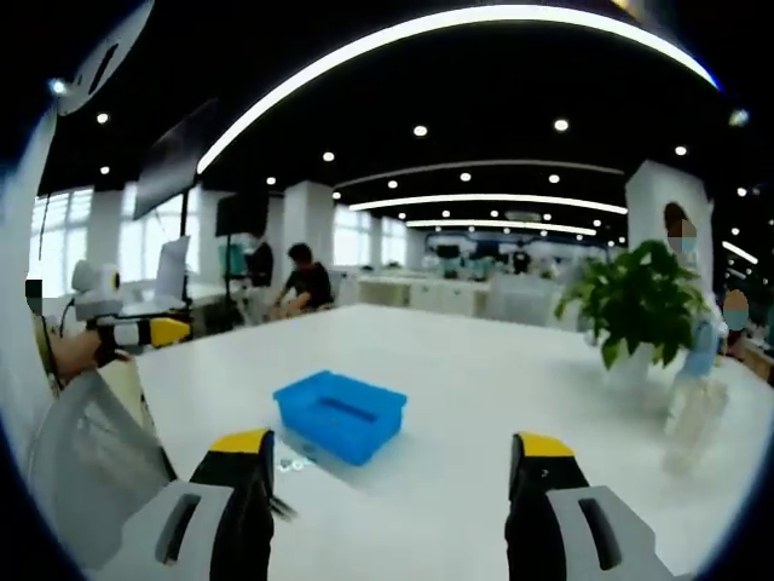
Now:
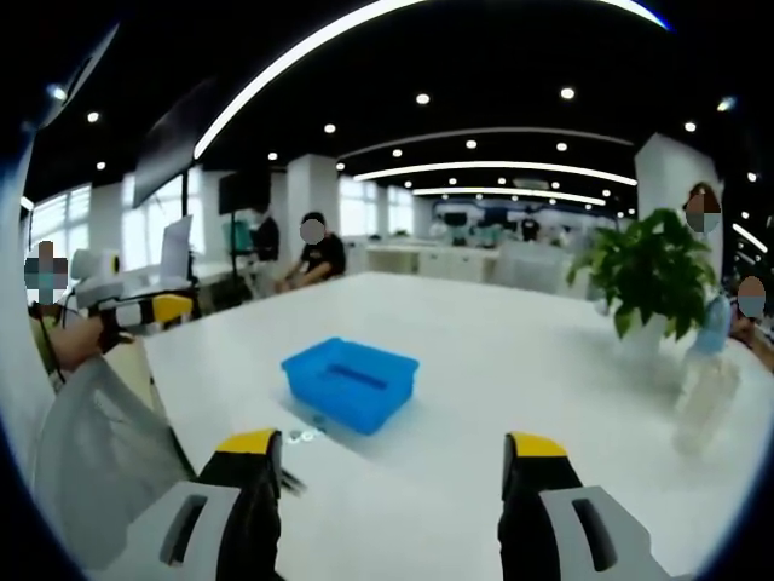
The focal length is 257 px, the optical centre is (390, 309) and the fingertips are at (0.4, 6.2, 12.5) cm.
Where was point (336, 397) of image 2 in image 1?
[327, 428]
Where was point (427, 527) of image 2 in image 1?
[417, 553]
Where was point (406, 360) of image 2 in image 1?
[395, 394]
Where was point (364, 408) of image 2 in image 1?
[354, 440]
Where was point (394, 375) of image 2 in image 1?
[384, 409]
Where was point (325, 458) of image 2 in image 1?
[316, 487]
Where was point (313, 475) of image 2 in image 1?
[304, 502]
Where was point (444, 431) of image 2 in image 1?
[433, 463]
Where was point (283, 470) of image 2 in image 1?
[274, 490]
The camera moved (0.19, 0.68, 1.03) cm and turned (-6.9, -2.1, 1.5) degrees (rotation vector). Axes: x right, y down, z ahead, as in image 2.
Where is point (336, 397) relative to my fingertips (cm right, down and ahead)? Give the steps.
In image 1: (327, 428)
Lens distortion: small
Without the rotation = (327, 428) rotated by (6.9, 2.1, -1.5) degrees = (342, 393)
Shift in x = 342 - 336 = 6 px, too small to triangulate
Depth ≈ 29.3 cm
Right of the camera ≈ -6.5 cm
Down from the camera ≈ 10.6 cm
Offset = (right, down, depth) - fingertips = (-6.5, 10.6, 29.3) - (0.4, 6.2, 12.5) = (-6.9, 4.4, 16.8) cm
Would closing now pinch that exact spot? no
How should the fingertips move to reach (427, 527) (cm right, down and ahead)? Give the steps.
In image 1: (417, 553)
Lens distortion: too large to triangulate
Depth ≈ 16.4 cm
Right of the camera ≈ 3.3 cm
Down from the camera ≈ 19.1 cm
Offset = (right, down, depth) - fingertips = (3.3, 19.1, 16.4) - (0.4, 6.2, 12.5) = (2.9, 12.9, 3.9) cm
Would closing now pinch that exact spot? no
